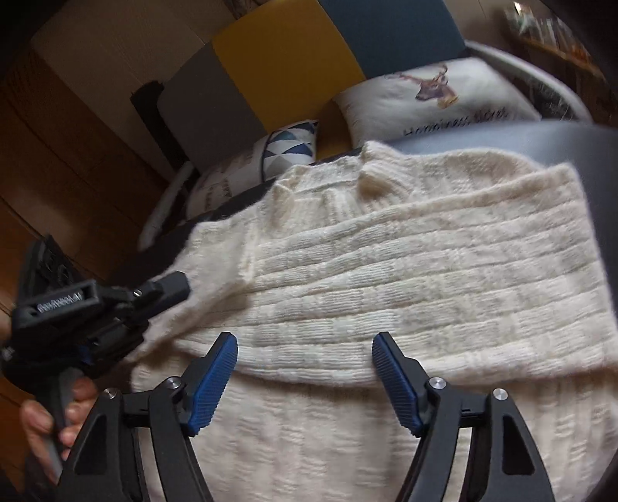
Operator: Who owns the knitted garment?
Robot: The photo doesn't show who owns it, so I can't tell.
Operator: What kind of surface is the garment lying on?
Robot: It is lying on a dark, smooth surface that looks like a tabletop.
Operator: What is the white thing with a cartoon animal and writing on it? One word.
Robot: Pillow
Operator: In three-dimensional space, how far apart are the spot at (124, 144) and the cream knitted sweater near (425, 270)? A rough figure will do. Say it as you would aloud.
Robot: one hundred sixty-one centimetres
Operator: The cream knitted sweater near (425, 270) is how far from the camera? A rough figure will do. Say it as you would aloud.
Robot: thirteen centimetres
